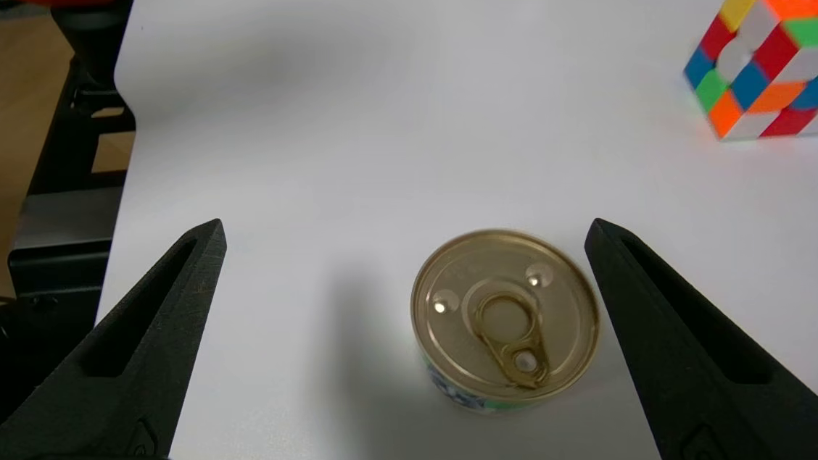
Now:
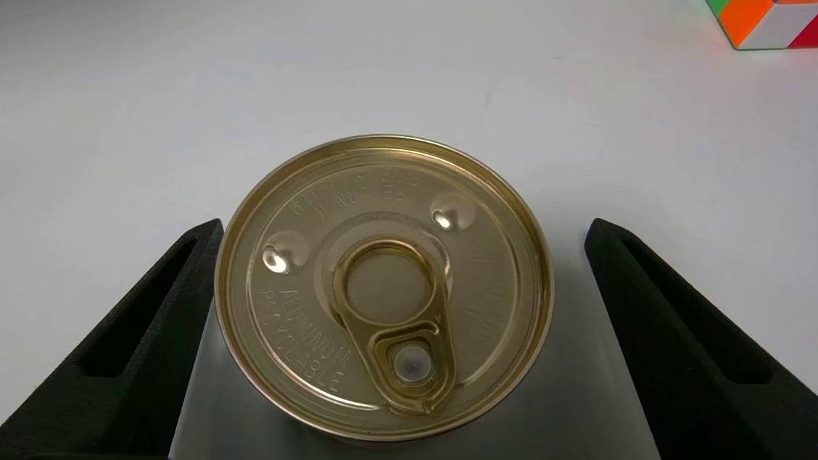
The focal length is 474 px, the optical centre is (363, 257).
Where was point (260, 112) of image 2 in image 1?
[383, 194]
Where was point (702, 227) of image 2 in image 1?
[697, 272]
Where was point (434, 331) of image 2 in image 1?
[536, 345]
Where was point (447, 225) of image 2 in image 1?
[535, 283]
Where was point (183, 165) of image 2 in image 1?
[337, 234]
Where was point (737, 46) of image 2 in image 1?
[720, 138]
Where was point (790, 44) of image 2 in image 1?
[760, 135]
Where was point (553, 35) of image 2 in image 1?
[587, 130]
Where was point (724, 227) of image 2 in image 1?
[712, 271]
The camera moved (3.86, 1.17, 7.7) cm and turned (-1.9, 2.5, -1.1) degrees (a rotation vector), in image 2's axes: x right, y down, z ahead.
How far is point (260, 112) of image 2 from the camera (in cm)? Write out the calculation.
Same point in image 1: (383, 194)
Lens distortion: small
With the camera's turn undone = (383, 194) rotated by (1.9, -2.5, 1.1) degrees = (364, 178)
Parallax in x = 364 - 260 = 104 px
Pixels from centre = 364 - 363 = 1 px
Depth = (focal length · move right - pixels from centre · move ahead) / parallax = (474 · 3.86 - 1 · 7.7) / 104 = (1829.64 - 7.7) / 104 = 1821.94 / 104 = 17.5 cm
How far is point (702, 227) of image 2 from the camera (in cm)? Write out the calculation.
Same point in image 1: (697, 272)
Lens distortion: small
With the camera's turn undone = (697, 272) rotated by (1.9, -2.5, 1.1) degrees = (667, 262)
Parallax in x = 667 - 702 = -35 px
Pixels from centre = 667 - 363 = 304 px
Depth = (focal length · move right - pixels from centre · move ahead) / parallax = (474 · 3.86 - 304 · 7.7) / (-35) = (1829.64 - 2340.8) / (-35) = -511.16 / (-35) = 14.6 cm
